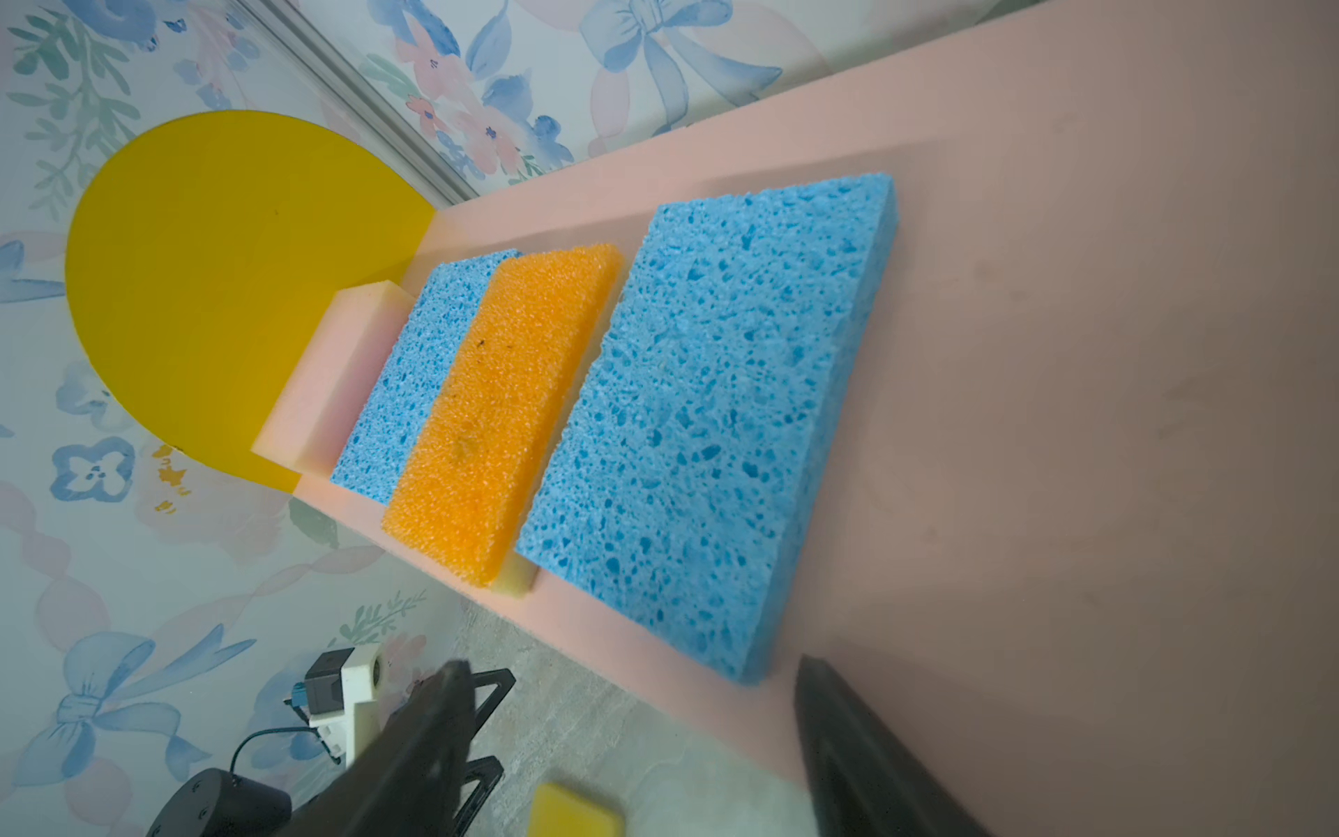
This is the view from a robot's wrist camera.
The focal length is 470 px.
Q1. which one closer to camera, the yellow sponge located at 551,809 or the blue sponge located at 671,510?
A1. I'd say the blue sponge.

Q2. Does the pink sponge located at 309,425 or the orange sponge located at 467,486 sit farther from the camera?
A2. The pink sponge is deeper.

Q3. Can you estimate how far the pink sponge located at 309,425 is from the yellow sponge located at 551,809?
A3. It's about 489 mm.

